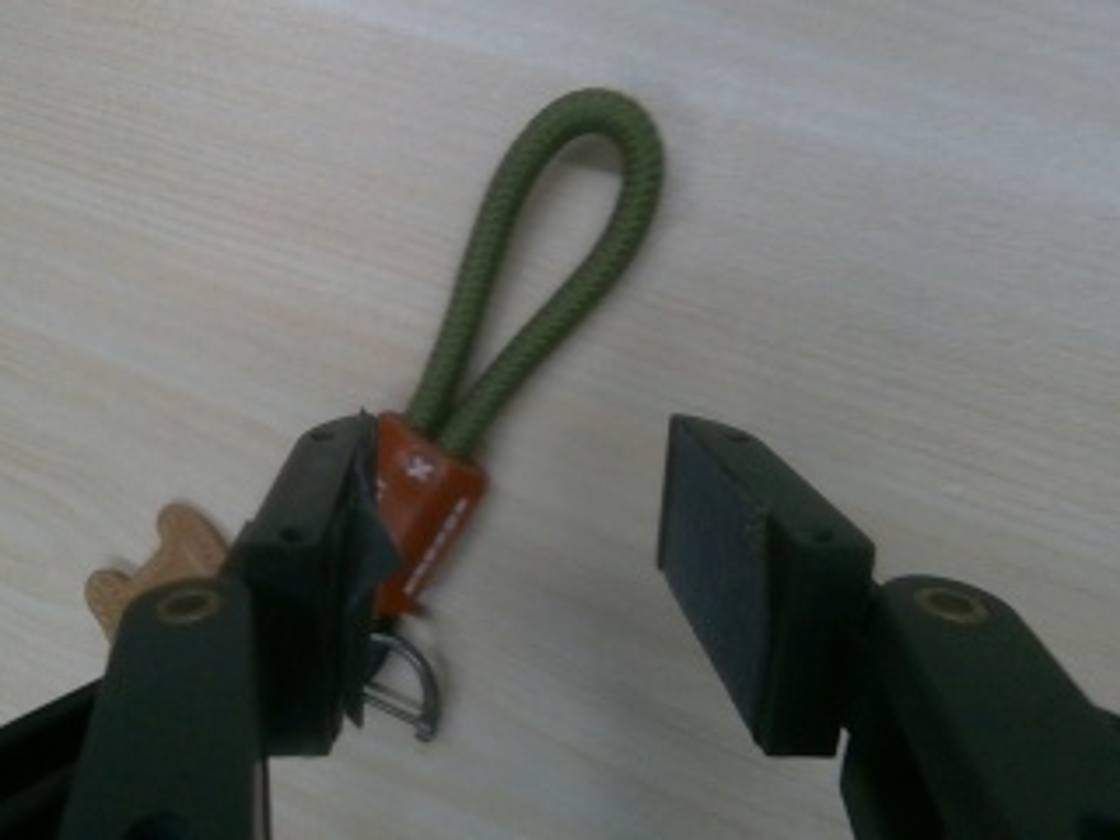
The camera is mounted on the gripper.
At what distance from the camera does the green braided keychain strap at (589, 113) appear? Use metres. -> 0.121 metres
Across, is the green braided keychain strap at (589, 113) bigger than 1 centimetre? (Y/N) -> Y
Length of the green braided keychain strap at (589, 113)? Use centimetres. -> 6.7 centimetres
